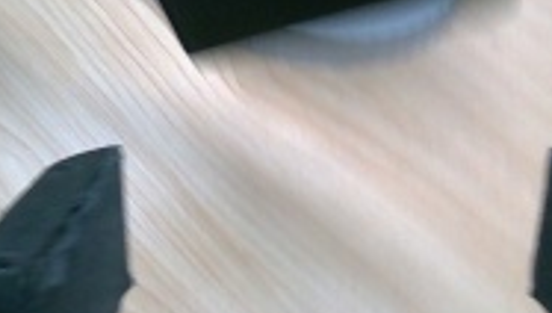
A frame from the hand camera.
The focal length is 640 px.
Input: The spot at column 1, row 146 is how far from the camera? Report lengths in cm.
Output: 22.8 centimeters
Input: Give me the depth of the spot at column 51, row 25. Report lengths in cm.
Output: 27.2 centimeters
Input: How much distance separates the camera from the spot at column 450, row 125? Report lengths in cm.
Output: 26.2 centimeters
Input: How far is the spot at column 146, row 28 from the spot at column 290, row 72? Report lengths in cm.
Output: 6.6 centimeters
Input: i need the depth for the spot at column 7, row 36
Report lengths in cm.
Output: 26.4 centimeters
